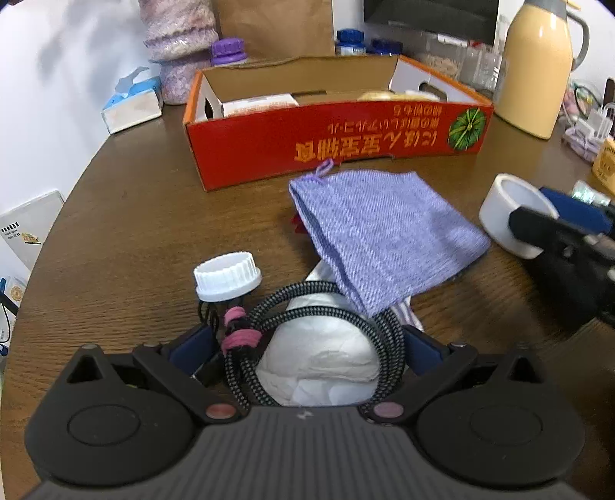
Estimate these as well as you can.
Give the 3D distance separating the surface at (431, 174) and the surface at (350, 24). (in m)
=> ~0.438 metres.
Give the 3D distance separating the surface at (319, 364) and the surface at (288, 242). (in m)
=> ~0.101 metres.
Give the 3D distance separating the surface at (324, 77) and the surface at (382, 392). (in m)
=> ~0.441 metres.
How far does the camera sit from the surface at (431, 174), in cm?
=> ~26.2 centimetres.
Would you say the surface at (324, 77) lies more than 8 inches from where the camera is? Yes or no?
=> Yes.
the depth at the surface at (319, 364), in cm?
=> ~13.0 centimetres.
